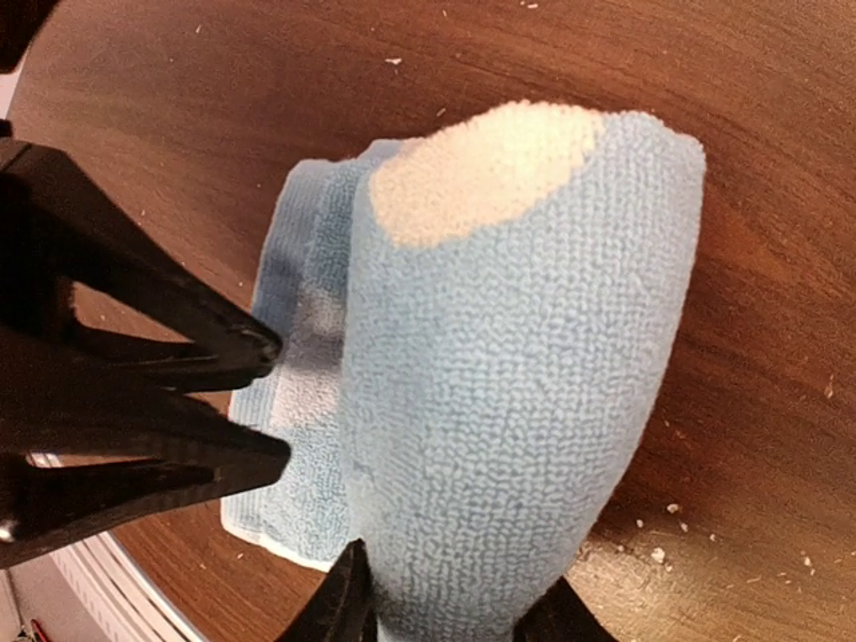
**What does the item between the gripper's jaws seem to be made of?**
It seems to be made of soft terry cloth.

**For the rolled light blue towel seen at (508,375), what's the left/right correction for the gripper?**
0.008 m to the right

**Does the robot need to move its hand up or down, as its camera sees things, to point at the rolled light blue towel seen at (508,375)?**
up

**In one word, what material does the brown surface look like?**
Wood

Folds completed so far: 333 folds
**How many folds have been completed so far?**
So far, 333 folds have been completed.

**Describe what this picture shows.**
A black gripper is holding a folded light blue and white towel above a brown surface scattered with small pale crumbs.

